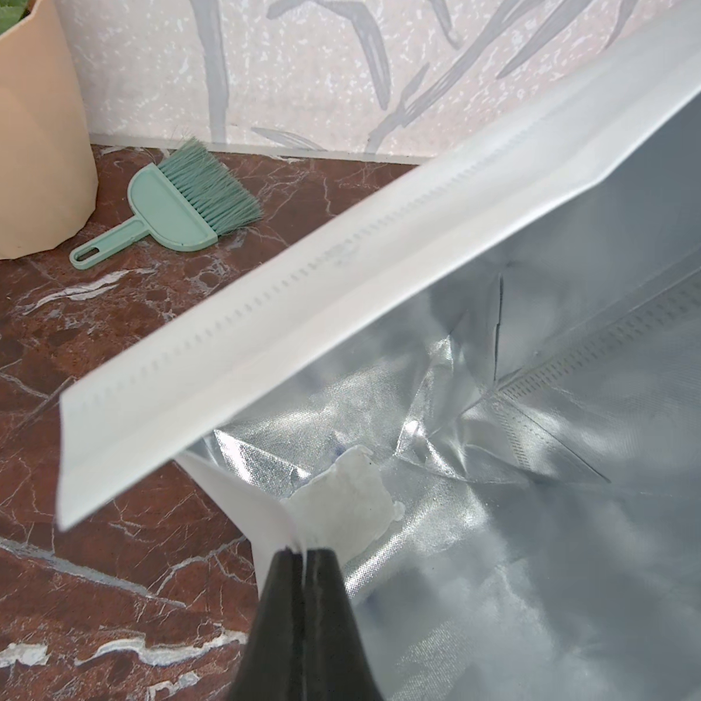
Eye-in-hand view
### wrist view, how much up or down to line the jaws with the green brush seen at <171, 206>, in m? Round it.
up by 0.02 m

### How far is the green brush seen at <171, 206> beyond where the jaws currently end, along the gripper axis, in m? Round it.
about 0.39 m

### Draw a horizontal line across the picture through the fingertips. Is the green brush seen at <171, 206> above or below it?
above

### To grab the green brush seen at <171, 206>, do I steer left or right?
left

